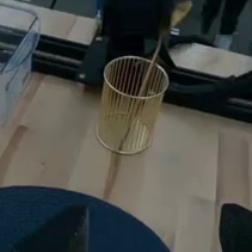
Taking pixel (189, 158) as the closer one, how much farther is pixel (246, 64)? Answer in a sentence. Pixel (246, 64) sits 17.7 centimeters further back.
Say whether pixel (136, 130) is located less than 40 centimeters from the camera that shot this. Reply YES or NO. NO.
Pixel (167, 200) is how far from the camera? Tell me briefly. Maybe 48.3 centimeters.
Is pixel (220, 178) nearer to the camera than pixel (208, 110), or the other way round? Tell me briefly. Pixel (220, 178), I think.
